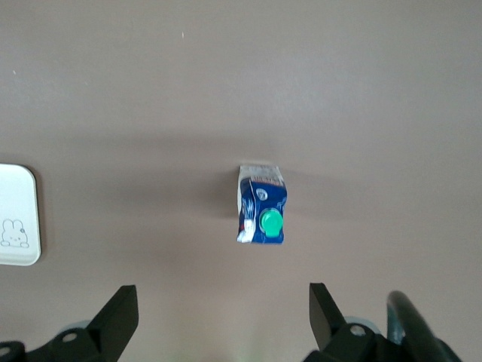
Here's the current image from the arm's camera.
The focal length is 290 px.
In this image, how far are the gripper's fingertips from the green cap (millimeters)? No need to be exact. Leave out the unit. 243
